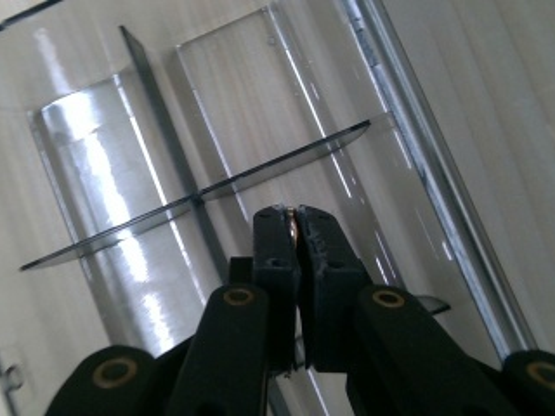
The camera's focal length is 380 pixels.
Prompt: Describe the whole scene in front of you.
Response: My black gripper, with its fingers nearly closed, points at a clear plastic structure with thin strips crossing each other. It rests on a pale surface with a wood-like grain, and a shiny silvery bar or edge runs along the right side. Bright reflections show on the clear plastic at the left.

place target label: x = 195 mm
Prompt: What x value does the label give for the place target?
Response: The label gives an x value of 195 mm.

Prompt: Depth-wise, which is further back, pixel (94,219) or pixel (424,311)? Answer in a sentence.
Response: When pixel (94,219) and pixel (424,311) are compared by camera distance, the farther is pixel (94,219).

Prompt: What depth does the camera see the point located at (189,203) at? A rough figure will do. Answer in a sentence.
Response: Along the camera's viewing axis, the point located at (189,203) is 13 centimeters out.

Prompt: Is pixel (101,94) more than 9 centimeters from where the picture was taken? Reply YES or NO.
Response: YES.

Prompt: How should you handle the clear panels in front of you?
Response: Gently, by an edge, without squeezing hard.

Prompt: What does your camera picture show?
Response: It shows a black gripper over a transparent, divided plastic-looking item on a pale wood-grain surface.

